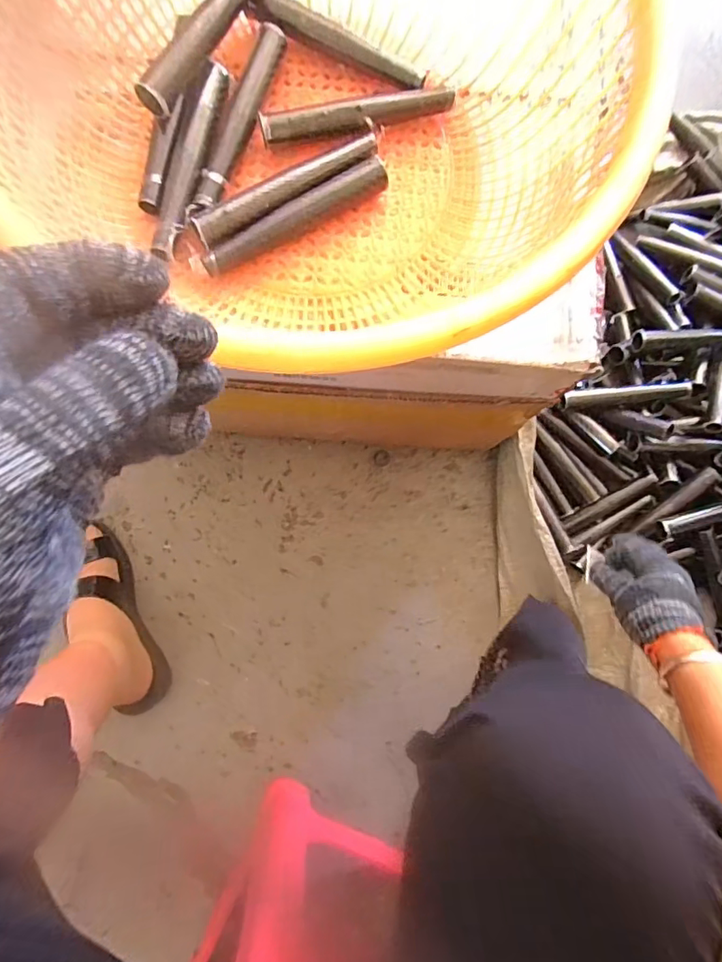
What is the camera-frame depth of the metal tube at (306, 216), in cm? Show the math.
Opposite edges: (205, 269), (385, 169)
Actual size parallel to the image plane ~ 15.1 cm
Size in the image = sqrt((385 - 205)**2 + (269 - 169)**2) = 206 px
Focal length ~ 500 px
Distance = focal length * actual size / size in the image = 500 * 15.1 / 206 = 36.7 cm
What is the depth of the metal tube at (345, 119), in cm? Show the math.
Opposite edges: (261, 132), (455, 97)
Actual size parallel to the image plane ~ 14.7 cm
Size in the image = sqrt((455 - 261)**2 + (132 - 97)**2) = 197 px
Distance = focal length * actual size / size in the image = 500 * 14.7 / 197 = 37.3 cm
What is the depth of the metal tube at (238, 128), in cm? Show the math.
Opposite edges: (277, 27), (201, 210)
Actual size parallel to the image plane ~ 14.7 cm
Size in the image = sqrt((277 - 201)**2 + (210 - 27)**2) = 198 px
Distance = focal length * actual size / size in the image = 500 * 14.7 / 198 = 37.1 cm
